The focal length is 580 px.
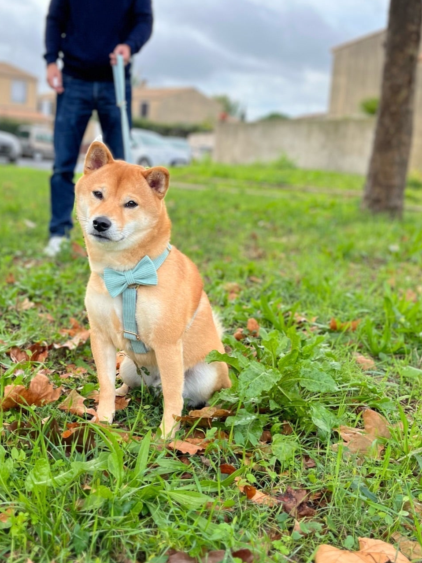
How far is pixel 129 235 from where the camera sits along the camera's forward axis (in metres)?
2.07

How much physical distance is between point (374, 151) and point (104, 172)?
251 inches

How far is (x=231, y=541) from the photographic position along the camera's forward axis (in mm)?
1658

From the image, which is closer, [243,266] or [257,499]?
[257,499]

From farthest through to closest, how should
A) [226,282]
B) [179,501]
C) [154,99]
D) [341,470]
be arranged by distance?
[154,99] → [226,282] → [341,470] → [179,501]

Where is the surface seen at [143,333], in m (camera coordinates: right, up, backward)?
(-0.25, -0.19, -2.13)

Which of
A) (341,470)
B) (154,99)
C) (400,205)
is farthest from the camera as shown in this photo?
(154,99)

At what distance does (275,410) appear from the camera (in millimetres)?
2405

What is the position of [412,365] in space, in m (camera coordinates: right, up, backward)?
(1.00, -0.42, -3.03)

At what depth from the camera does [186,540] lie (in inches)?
66.0

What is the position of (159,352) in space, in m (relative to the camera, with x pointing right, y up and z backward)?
(-0.19, -0.26, -2.16)

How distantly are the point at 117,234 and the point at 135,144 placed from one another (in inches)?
671

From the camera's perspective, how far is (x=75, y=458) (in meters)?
1.96

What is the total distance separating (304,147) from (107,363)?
20.9 m

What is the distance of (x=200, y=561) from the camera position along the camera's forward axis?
5.29 ft

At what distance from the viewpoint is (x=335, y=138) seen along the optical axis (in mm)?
20914

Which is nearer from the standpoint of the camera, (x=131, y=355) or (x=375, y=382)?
(x=131, y=355)

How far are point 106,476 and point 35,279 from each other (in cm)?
206

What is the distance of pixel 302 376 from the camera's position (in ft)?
7.81

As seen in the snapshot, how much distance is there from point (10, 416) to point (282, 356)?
1.13 meters

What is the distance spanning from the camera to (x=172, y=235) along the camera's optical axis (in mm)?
5670

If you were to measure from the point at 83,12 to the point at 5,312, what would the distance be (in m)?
2.59

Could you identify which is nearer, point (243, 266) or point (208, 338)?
point (208, 338)
